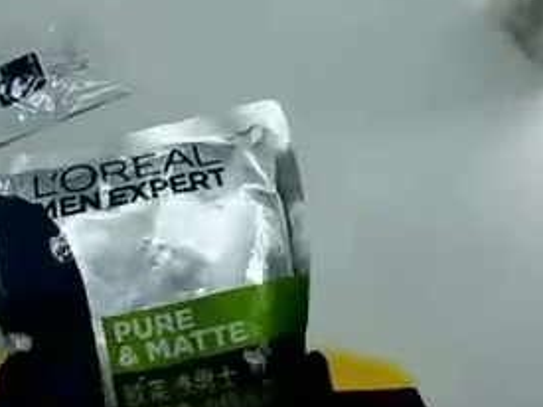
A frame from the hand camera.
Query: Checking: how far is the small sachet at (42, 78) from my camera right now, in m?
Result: ~0.142 metres
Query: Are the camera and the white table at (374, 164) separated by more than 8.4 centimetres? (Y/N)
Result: Y
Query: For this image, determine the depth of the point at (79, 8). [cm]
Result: ~16.1 centimetres
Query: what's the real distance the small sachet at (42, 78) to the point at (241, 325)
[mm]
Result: ~121 millimetres
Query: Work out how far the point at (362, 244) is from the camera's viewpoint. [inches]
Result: ~5.7 inches
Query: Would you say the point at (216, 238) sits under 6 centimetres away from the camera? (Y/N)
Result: N
